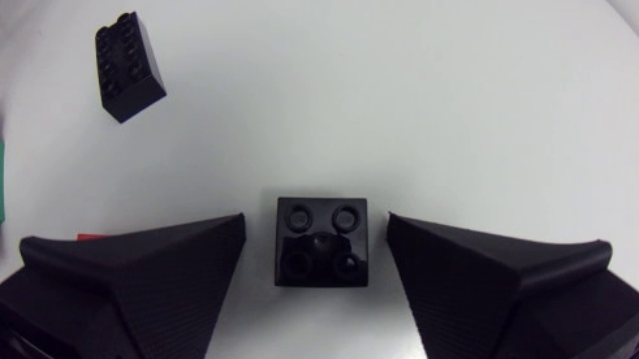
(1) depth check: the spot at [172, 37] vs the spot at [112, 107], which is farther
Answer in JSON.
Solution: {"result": "spot at [172, 37]"}
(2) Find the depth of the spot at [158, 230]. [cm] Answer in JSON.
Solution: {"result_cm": 8.0}
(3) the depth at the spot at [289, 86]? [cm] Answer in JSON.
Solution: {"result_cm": 13.7}
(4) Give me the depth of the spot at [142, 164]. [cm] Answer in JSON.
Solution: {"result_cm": 12.5}
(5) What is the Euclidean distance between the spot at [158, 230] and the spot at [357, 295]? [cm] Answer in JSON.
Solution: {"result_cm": 7.7}
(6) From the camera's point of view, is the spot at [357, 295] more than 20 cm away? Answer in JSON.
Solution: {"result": false}
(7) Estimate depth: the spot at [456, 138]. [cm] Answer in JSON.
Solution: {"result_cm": 13.0}
